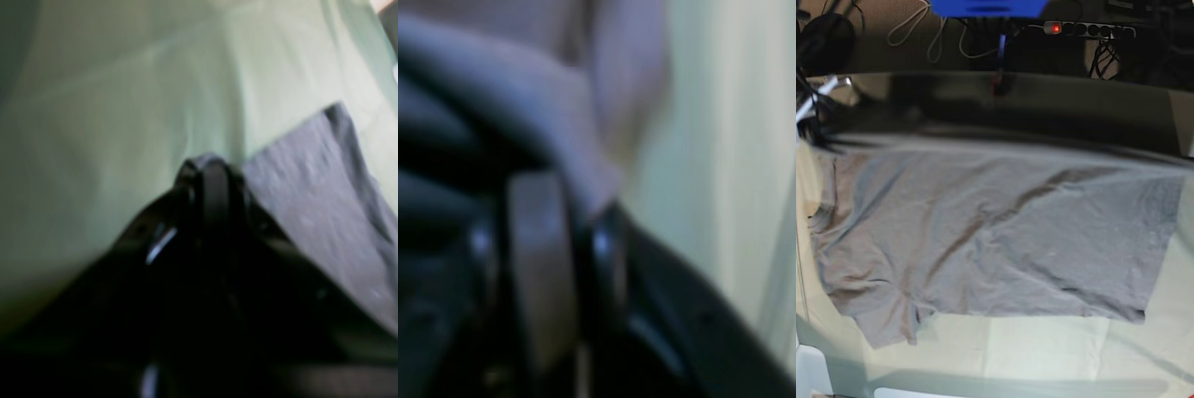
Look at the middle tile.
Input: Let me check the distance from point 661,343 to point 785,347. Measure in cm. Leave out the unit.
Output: 15.8
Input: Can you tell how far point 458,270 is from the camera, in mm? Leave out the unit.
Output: 92
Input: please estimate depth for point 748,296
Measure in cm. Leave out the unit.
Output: 22.6
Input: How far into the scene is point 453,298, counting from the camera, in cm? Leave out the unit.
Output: 8.6
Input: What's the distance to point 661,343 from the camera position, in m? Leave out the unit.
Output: 0.081
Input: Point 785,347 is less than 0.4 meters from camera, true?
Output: yes
